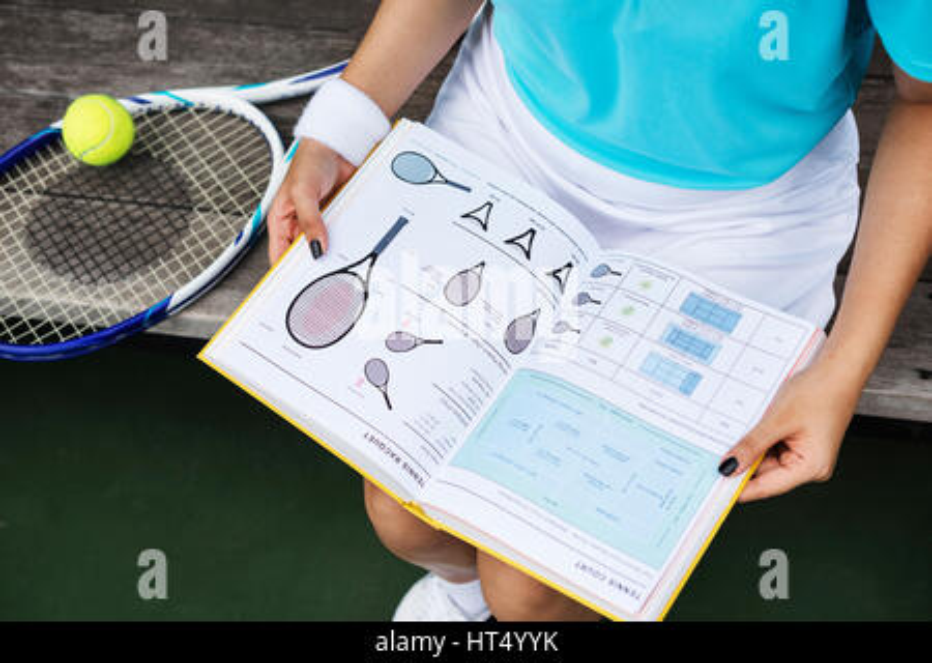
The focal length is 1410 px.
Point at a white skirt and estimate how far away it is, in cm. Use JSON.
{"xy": [663, 216], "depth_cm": 115.7}
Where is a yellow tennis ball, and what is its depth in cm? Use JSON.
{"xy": [98, 129], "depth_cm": 137.8}
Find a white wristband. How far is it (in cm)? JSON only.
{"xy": [342, 121], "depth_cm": 116.7}
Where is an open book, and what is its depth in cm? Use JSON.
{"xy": [512, 376], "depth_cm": 108.2}
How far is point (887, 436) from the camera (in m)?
1.61
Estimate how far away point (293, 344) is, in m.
1.09
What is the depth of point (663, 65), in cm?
104.9
